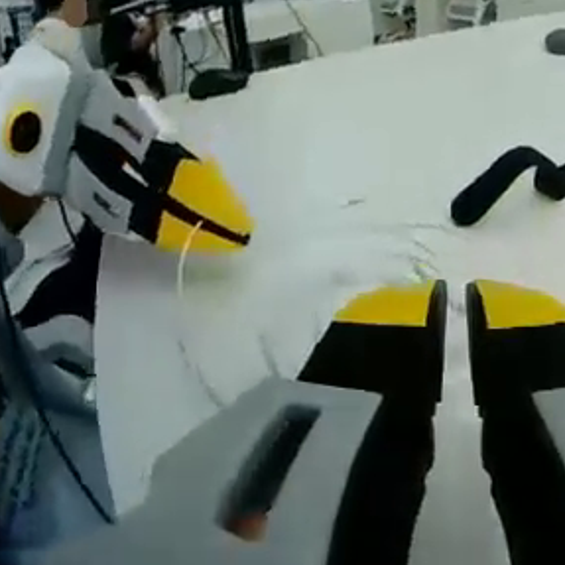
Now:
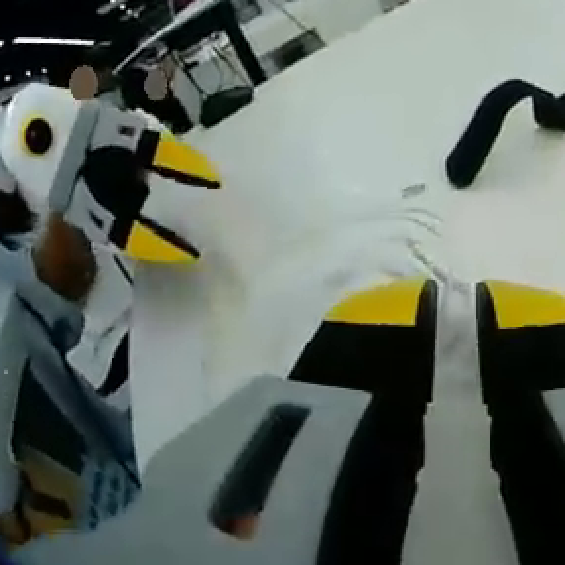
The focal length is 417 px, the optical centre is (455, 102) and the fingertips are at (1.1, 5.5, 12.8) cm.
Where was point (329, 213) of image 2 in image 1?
[327, 220]
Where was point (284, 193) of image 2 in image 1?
[278, 191]
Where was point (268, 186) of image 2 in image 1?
[261, 179]
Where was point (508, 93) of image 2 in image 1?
[520, 159]
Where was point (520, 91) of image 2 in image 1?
[529, 159]
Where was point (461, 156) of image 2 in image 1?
[467, 202]
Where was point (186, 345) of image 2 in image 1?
[163, 323]
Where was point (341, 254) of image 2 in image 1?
[339, 261]
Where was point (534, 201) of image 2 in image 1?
[528, 252]
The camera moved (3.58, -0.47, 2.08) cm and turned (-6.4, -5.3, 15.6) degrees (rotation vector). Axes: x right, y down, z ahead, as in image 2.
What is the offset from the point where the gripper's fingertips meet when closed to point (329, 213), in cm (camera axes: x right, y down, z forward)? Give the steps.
Same point in image 1: (327, 220)
Lens distortion: small
Corrected for the turn = (327, 220) rotated by (6.4, 5.3, -15.6) degrees = (399, 193)
Parallax in x = 399 - 329 = 70 px
Pixels from centre = 399 - 455 = -56 px
Depth = (focal length · move right - pixels from centre · move ahead) / parallax = (417 · 3.58 - (-56) · 2.08) / 70 = (1492.86 - (-116.48)) / 70 = 1609.34 / 70 = 23.0 cm
Right of the camera ≈ -7.4 cm
Down from the camera ≈ 6.5 cm
Offset = (right, down, depth) - fingertips = (-7.4, 6.5, 23.0) - (1.1, 5.5, 12.8) = (-8.5, 1.0, 10.2) cm
If I closed now, would that point be between the fingertips? no
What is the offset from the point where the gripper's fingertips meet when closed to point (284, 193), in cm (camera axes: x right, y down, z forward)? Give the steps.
Same point in image 1: (278, 191)
Lens distortion: significant, but it mostly cancels in the depth
Corrected for the turn = (278, 191) rotated by (6.4, 5.3, -15.6) degrees = (347, 178)
Parallax in x = 347 - 284 = 63 px
Pixels from centre = 347 - 455 = -108 px
Depth = (focal length · move right - pixels from centre · move ahead) / parallax = (417 · 3.58 - (-108) · 2.08) / 63 = (1492.86 - (-224.64)) / 63 = 1717.5 / 63 = 27.3 cm
Right of the camera ≈ -12.1 cm
Down from the camera ≈ 6.5 cm
Offset = (right, down, depth) - fingertips = (-12.1, 6.5, 27.3) - (1.1, 5.5, 12.8) = (-13.2, 1.0, 14.5) cm
If I closed now, would that point be between the fingertips? no
